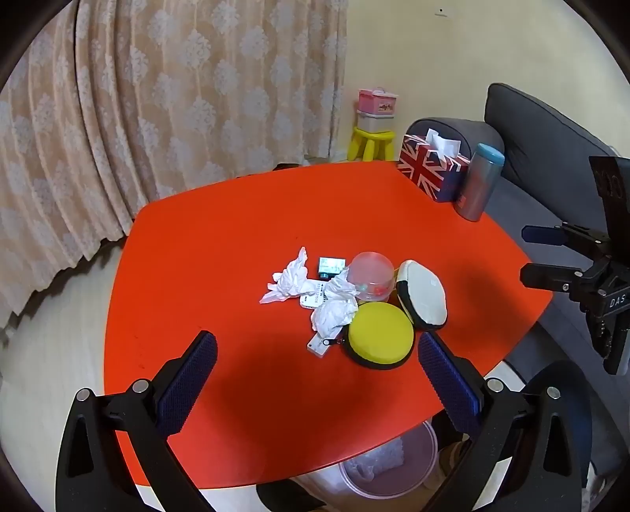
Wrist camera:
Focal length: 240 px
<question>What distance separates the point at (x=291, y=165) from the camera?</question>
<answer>~134.5 centimetres</answer>
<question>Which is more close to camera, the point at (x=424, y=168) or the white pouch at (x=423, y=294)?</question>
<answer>the white pouch at (x=423, y=294)</answer>
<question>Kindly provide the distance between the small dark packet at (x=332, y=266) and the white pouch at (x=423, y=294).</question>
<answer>~11.2 centimetres</answer>
